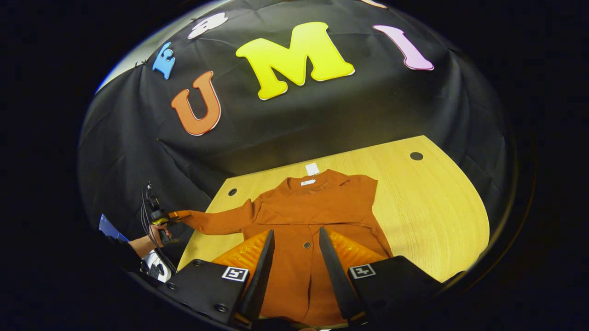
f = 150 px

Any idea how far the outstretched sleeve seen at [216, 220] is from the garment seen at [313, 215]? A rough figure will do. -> approximately 43 centimetres
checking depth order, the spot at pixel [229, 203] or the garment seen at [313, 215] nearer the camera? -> the garment seen at [313, 215]
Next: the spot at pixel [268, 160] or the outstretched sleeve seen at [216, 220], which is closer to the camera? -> the outstretched sleeve seen at [216, 220]
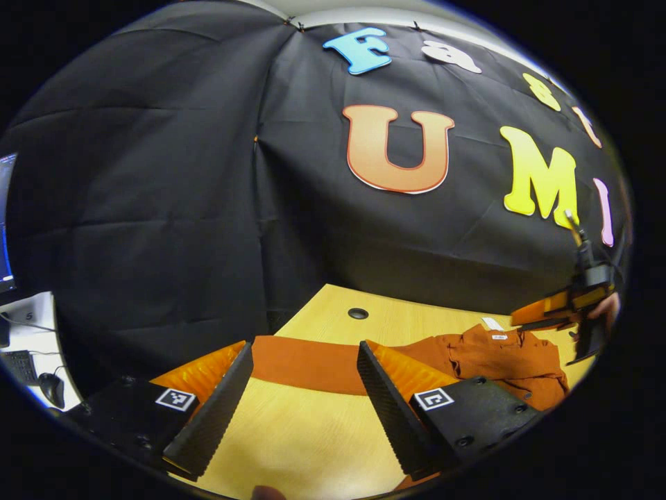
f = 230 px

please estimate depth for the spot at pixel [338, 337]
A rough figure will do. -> approximately 42 centimetres
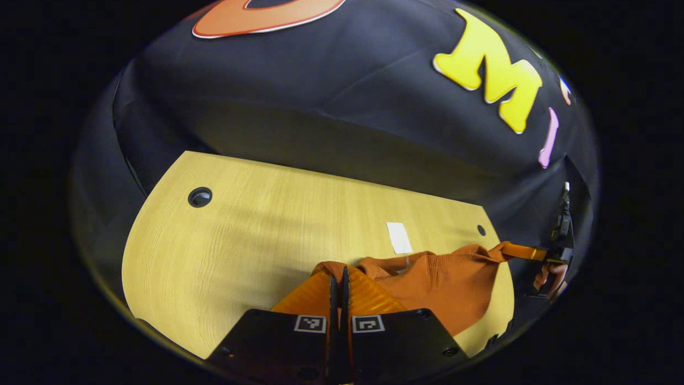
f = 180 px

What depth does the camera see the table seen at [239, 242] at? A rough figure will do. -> approximately 23 centimetres
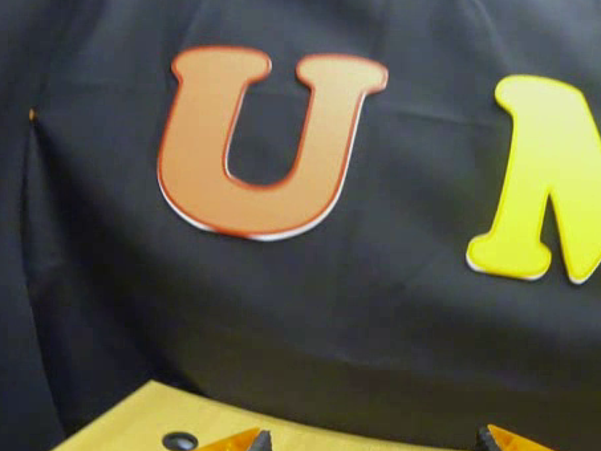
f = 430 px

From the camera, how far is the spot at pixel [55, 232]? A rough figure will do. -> approximately 59 centimetres
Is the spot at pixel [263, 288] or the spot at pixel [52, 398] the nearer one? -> the spot at pixel [263, 288]
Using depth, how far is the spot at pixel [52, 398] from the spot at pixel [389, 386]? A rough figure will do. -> approximately 64 centimetres
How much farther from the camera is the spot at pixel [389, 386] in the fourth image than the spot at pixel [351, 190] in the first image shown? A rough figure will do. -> 7 centimetres
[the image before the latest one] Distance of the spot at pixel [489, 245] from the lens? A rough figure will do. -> approximately 43 centimetres
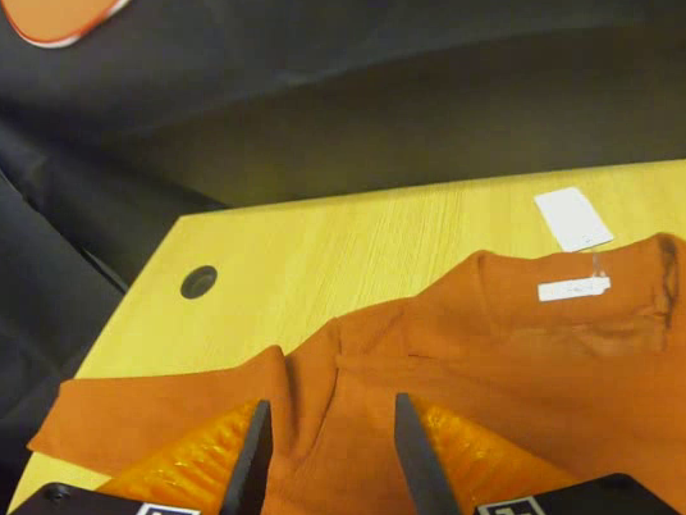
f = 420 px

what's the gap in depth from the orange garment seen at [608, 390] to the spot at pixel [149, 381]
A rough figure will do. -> approximately 18 centimetres
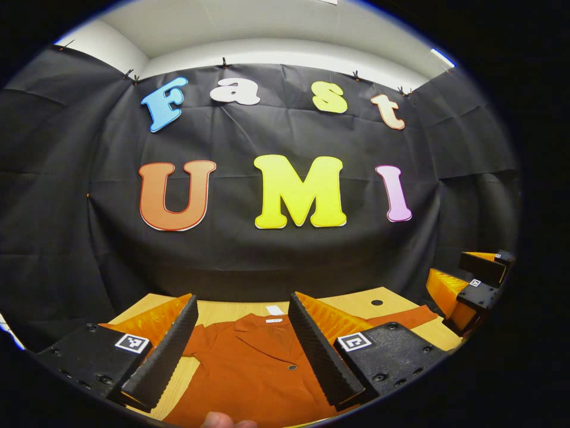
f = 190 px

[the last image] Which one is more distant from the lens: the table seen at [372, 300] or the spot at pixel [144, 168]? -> the table seen at [372, 300]
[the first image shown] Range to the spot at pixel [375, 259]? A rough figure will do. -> approximately 8 centimetres
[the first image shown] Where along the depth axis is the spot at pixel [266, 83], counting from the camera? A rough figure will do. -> approximately 44 centimetres
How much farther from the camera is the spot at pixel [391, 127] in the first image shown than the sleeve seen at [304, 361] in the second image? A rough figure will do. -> 17 centimetres
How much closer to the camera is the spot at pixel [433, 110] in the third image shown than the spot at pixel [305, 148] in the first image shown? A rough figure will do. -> 39 centimetres
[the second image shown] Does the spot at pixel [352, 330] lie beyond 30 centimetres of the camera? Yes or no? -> yes
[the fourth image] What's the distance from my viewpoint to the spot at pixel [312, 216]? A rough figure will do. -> approximately 50 centimetres
